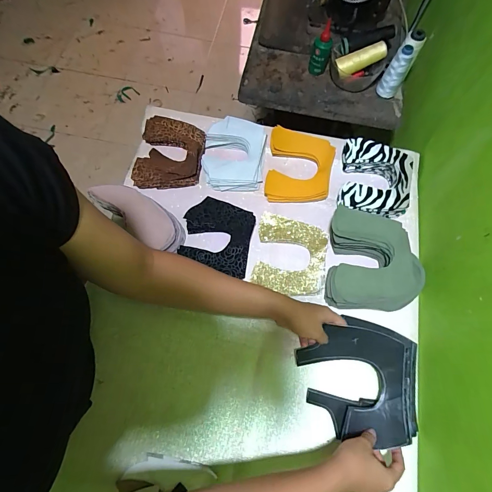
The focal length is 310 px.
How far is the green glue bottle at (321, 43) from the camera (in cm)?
71.1
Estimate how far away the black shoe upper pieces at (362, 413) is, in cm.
49.8
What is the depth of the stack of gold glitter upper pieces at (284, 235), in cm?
58.7
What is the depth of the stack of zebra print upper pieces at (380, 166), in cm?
61.9
